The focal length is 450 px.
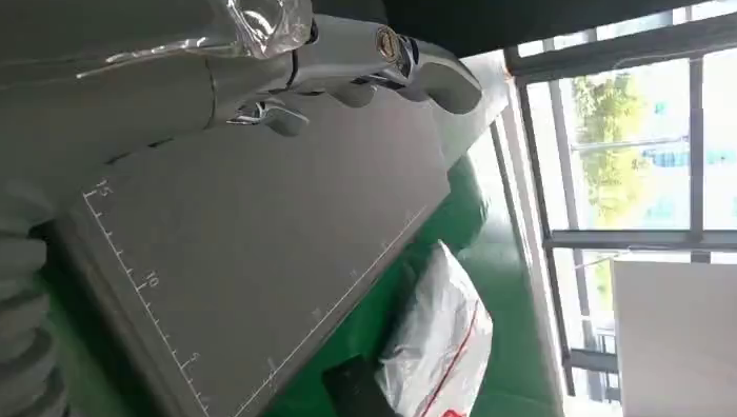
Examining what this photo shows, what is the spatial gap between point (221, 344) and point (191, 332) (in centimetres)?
2.3

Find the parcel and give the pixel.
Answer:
(436, 362)

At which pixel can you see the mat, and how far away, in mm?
[263, 263], 293 mm

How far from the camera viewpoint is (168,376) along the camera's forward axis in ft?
0.782

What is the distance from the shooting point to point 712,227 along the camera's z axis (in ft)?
7.689

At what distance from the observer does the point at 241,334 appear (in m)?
0.278

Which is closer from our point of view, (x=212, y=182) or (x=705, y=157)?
(x=212, y=182)

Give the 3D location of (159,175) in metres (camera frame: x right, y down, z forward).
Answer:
(-0.111, -0.018, 0.239)

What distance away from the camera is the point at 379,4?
0.370m

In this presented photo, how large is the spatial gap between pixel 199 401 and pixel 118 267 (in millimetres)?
91

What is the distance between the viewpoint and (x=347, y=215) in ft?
1.182

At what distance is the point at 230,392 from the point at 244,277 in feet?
0.225

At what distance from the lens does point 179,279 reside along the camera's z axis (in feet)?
0.809

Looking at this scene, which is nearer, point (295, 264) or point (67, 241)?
point (67, 241)

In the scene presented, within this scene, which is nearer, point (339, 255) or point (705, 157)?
point (339, 255)

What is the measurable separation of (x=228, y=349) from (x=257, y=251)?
62 mm

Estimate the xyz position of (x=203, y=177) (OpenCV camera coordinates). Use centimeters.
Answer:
(-9.6, -1.8, 26.1)

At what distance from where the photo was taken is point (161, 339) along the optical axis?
0.774 ft

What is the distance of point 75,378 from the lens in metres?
0.231
